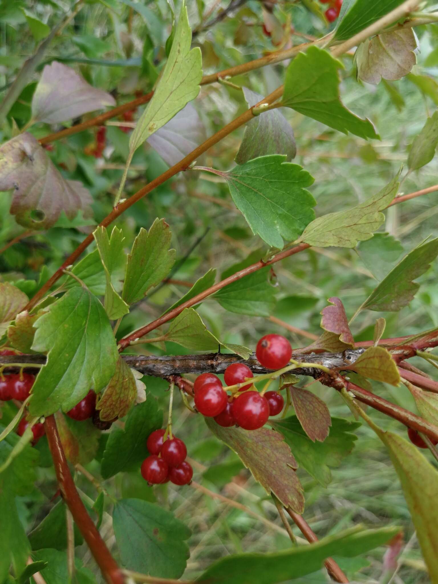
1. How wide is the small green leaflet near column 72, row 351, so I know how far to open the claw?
18 millimeters
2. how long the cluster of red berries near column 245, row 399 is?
23 millimeters
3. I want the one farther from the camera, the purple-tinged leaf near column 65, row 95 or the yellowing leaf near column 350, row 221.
the purple-tinged leaf
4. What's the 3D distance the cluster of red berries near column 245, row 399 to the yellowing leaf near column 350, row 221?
47 millimeters
